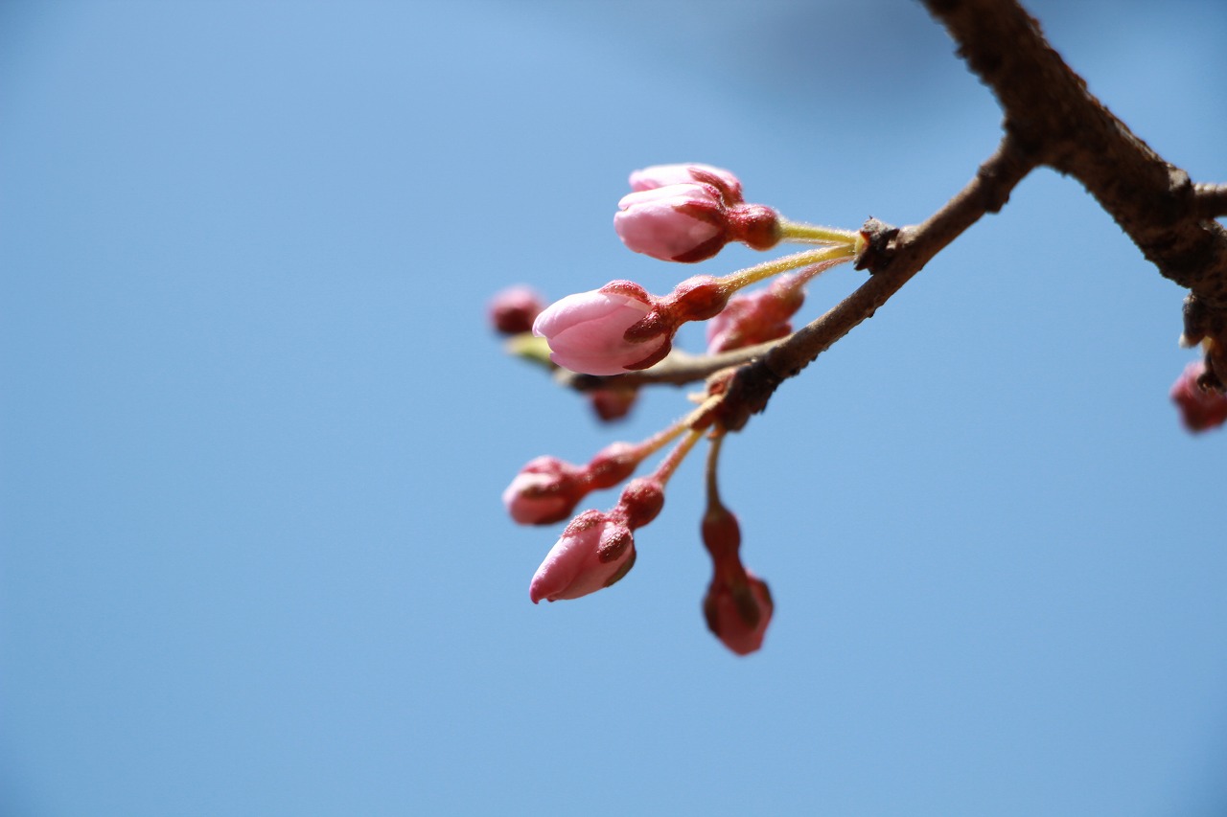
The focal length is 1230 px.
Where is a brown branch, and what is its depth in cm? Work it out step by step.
Position in the image: (882, 283)
Endpoints: (721, 419), (1022, 151)
Size in pixels = √((1022 − 721)² + (419 − 151)²) = 403 px
Physical size ≈ 2.6 cm
Depth = focal length × physical size ÷ size in pixels = 1230 × 2.6 ÷ 403 = 7.9 cm
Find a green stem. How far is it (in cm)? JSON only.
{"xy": [785, 265], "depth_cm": 8.5}
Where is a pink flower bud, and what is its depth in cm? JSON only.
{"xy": [600, 331], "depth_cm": 8.5}
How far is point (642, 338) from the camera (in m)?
0.09
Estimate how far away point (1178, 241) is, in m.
0.08
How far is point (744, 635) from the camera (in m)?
0.11
